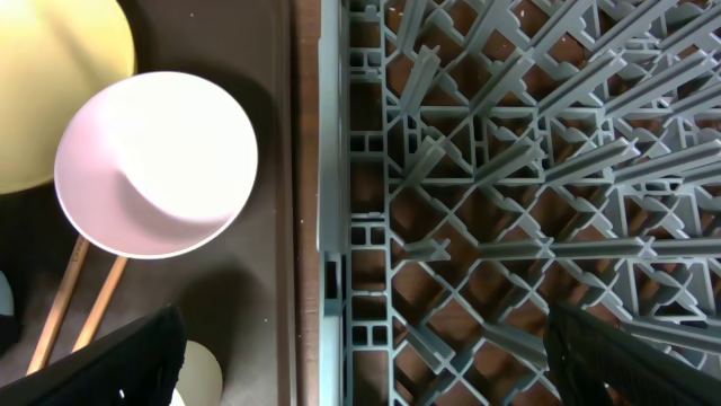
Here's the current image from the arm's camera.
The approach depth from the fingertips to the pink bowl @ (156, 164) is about one hundred seventy-five millimetres.
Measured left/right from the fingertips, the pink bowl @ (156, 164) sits one hundred forty-five millimetres left.
